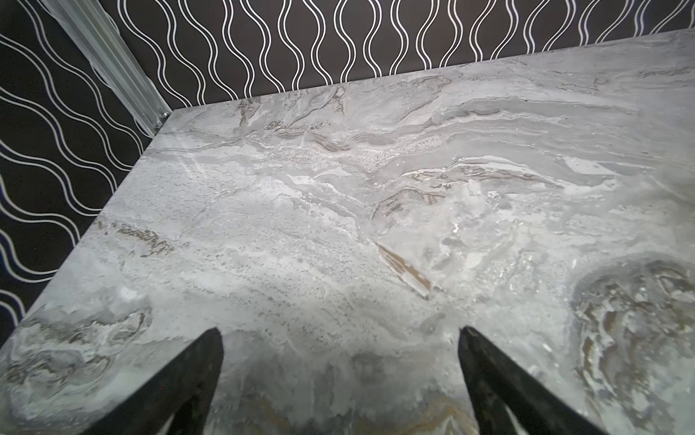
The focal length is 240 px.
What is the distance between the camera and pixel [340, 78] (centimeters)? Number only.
41
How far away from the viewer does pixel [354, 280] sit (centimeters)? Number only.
17
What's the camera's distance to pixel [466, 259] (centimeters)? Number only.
17
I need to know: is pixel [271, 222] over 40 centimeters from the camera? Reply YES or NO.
NO
